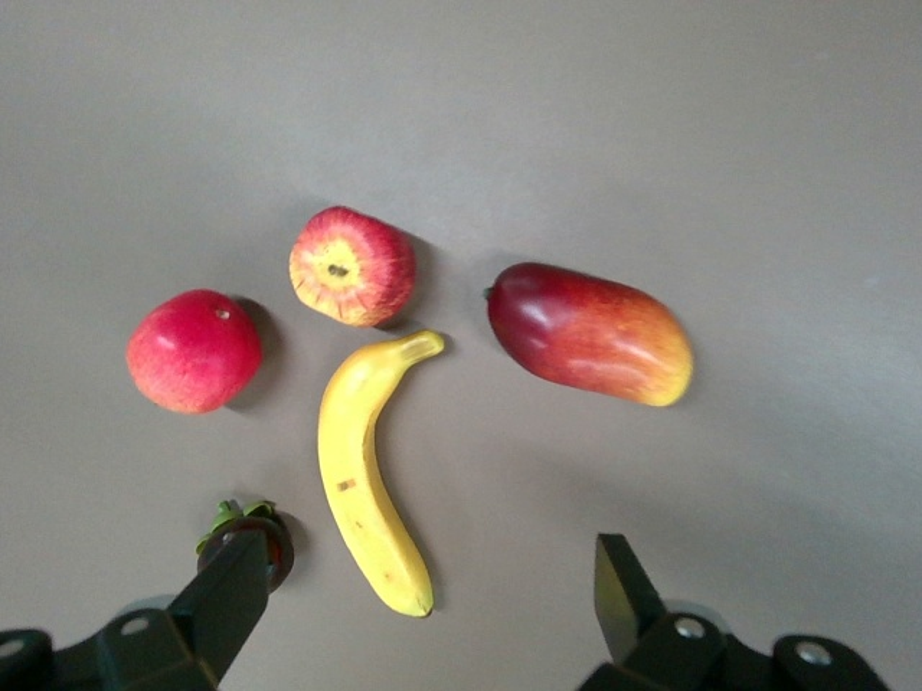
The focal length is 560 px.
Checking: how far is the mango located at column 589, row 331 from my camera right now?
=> 296mm, roughly.
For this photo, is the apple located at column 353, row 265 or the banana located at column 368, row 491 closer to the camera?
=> The apple is nearer.
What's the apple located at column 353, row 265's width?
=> 71mm
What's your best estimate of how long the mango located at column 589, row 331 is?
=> 118mm.
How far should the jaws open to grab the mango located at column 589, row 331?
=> About 61mm.
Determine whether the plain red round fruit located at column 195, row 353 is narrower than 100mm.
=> Yes
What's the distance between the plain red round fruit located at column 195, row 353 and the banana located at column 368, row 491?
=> Somewhere around 135mm.
